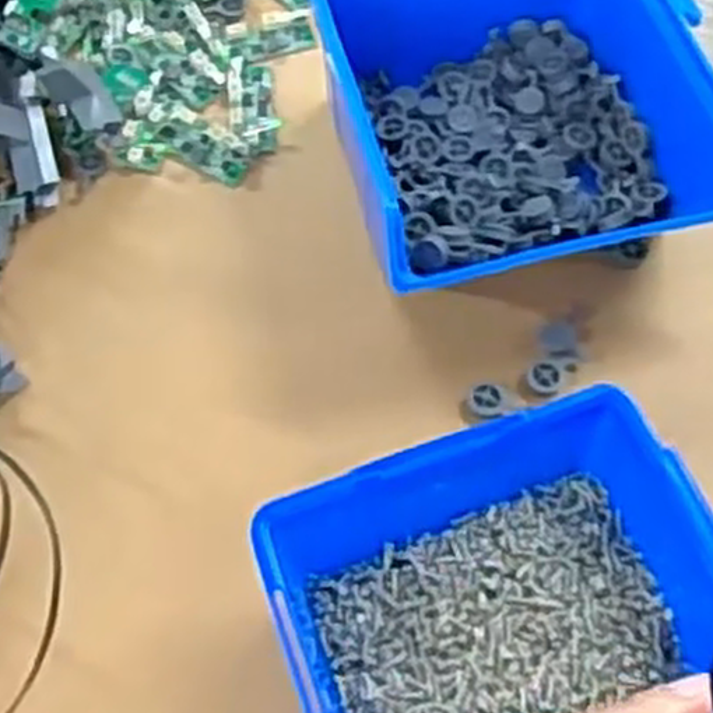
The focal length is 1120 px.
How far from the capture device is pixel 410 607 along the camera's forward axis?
318 millimetres

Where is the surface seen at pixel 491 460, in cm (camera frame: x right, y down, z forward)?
(3.7, 2.7, 31.3)

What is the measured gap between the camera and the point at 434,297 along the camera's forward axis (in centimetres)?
38.0

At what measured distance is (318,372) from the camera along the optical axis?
376 millimetres

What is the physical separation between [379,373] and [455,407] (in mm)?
28

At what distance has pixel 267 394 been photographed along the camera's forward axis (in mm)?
374

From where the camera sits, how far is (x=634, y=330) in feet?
1.228

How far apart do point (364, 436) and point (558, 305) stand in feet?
0.261

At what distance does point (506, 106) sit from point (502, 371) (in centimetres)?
10.8

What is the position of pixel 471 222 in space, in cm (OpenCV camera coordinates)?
(3.9, -4.6, 37.7)

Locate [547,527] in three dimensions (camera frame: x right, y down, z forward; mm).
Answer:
(54, 47, 326)

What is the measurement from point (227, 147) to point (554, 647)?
0.688ft

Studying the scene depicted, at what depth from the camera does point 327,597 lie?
0.324 m

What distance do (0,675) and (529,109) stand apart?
0.258 meters

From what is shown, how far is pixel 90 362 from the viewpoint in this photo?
0.381 metres

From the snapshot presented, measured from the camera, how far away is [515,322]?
1.231 feet

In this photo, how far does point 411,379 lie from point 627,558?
3.50 inches

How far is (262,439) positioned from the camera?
0.365m
